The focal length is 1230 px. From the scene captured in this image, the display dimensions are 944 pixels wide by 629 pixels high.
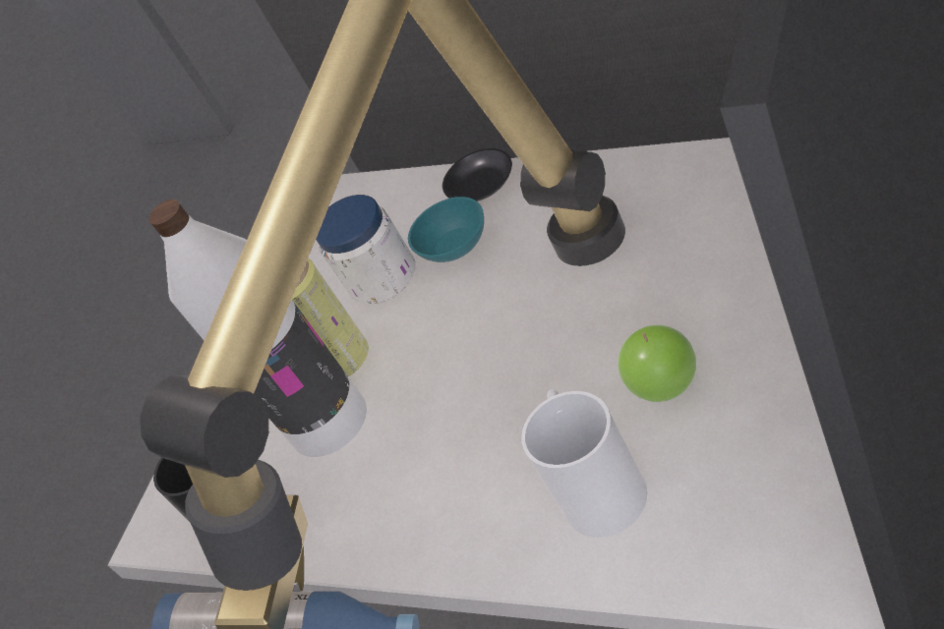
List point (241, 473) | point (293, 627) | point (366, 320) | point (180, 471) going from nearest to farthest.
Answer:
point (241, 473) → point (293, 627) → point (180, 471) → point (366, 320)

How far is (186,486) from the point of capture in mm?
1193

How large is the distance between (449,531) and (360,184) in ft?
1.814

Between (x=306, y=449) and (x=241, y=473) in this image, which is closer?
(x=241, y=473)

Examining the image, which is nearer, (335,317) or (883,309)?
(883,309)

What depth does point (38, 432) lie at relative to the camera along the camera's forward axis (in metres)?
2.850

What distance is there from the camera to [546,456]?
1046 millimetres

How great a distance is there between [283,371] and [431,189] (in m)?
0.389

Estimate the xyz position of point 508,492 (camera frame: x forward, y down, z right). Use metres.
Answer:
(1.113, 0.162, 0.033)

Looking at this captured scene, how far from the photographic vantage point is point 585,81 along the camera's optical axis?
1.458 m

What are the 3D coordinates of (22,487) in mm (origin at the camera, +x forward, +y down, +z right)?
(2743, 388, -1006)

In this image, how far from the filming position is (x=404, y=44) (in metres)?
1.495

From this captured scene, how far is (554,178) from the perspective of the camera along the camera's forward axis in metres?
1.191

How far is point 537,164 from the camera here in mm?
1174

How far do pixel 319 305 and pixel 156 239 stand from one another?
2088mm

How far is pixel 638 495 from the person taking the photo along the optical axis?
3.398ft

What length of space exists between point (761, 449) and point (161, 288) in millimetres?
2251
